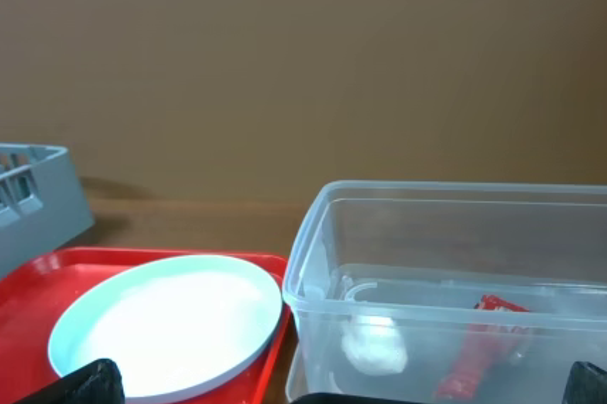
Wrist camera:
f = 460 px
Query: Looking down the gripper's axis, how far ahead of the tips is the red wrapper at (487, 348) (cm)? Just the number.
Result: 13.4
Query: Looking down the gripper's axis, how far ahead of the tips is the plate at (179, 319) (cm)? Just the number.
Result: 25.2
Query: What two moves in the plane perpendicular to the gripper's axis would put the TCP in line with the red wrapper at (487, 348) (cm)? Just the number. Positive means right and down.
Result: [+8.1, +10.6]
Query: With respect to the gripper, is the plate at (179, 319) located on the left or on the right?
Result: left
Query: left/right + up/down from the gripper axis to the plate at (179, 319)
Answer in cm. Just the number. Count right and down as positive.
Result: [-14.4, +17.9]
